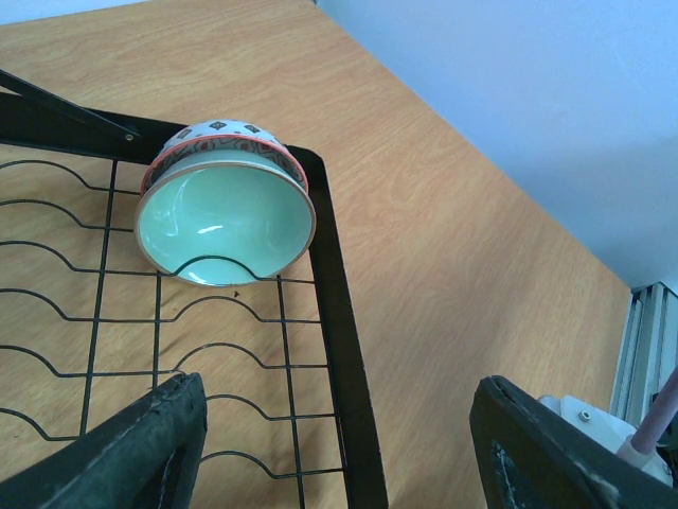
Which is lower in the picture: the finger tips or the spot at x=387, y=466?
In the picture, the spot at x=387, y=466 appears lower than the finger tips.
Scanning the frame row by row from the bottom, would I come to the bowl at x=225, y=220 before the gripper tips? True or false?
False.
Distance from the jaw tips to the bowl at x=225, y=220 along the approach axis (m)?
About 0.223 m, forward only.
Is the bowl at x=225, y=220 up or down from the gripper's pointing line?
You'd move down.
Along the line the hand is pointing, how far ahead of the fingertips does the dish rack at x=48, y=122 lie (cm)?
Still 23.3 cm.
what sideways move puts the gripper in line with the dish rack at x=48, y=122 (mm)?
My estimate is 212 mm to the left.
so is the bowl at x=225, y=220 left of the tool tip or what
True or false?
True.
